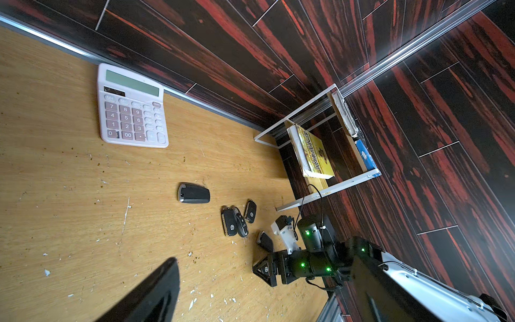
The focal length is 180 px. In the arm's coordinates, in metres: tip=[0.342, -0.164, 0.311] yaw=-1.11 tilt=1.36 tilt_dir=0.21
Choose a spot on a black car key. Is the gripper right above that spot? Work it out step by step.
Black car key: pixel (242, 227)
Where the gripper would land: (86, 317)
Offset right in the picture ≈ 0.236 m
Offset up in the picture ≈ 0.194 m
Picture right, in the arm's axes = (cos(yaw), sin(yaw)) = (cos(-1.11), sin(-1.11)) = (0.445, -0.896)
Picture up, in the arm's axes = (-sin(yaw), cos(yaw)) = (0.896, 0.445)
Move = offset right · picture right + offset up · picture up = 0.236 · (0.445, -0.896) + 0.194 · (0.896, 0.445) = (0.279, -0.125) m
Goal = tip + move = (0.342, -0.164) + (0.279, -0.125) = (0.621, -0.289) m
Distance to move = √(0.279² + (-0.125)²) = 0.306 m
Lined up (within 0.02 m)? 0.306 ≥ 0.02, so no
